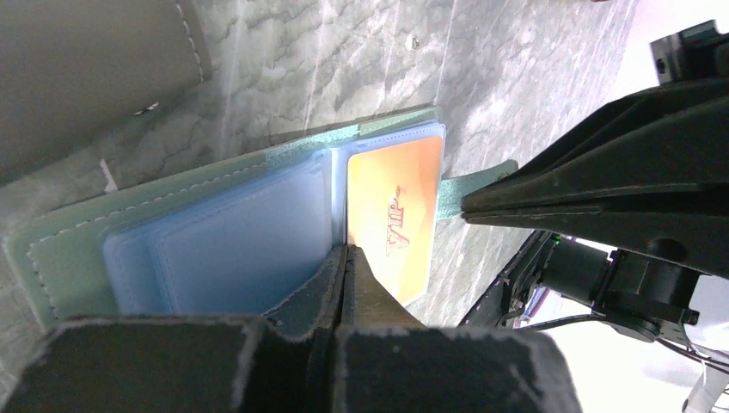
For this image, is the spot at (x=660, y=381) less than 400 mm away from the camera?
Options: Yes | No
No
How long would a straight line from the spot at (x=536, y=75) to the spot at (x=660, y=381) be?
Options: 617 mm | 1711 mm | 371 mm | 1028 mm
1028 mm
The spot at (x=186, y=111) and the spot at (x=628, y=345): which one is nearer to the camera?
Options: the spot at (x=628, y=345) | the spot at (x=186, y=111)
the spot at (x=186, y=111)
